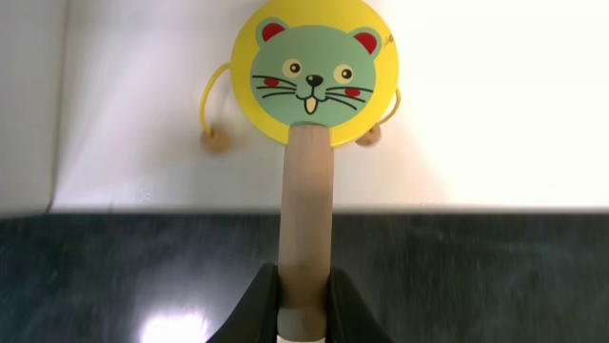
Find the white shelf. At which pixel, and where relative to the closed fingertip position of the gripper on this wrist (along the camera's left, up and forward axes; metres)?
(495, 124), offset (-0.100, 0.057, 0.062)

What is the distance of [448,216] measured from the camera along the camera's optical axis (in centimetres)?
25.4

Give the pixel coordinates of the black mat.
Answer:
(476, 267)

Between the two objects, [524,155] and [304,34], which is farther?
[524,155]

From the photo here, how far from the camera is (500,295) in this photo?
0.258 m

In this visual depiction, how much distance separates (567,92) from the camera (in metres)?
0.174

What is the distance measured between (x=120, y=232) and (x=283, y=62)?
0.171 m

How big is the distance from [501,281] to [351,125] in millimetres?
254

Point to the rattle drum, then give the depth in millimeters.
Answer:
(309,77), 84 millimeters

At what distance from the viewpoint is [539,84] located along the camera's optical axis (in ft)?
0.556

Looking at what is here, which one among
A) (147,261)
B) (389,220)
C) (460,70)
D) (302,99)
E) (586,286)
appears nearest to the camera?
(302,99)

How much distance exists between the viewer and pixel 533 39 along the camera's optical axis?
17.1 centimetres

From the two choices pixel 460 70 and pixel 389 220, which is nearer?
pixel 460 70

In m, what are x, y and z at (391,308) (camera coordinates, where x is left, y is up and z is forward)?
(-0.068, -0.102, 0.237)

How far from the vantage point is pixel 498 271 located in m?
0.260

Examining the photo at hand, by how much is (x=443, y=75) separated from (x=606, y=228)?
27.0cm

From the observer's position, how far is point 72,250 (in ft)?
0.624

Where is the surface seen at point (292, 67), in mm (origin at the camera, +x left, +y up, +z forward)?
(3, 29, 85)

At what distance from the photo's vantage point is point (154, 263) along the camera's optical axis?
200mm

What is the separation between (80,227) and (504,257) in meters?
0.319
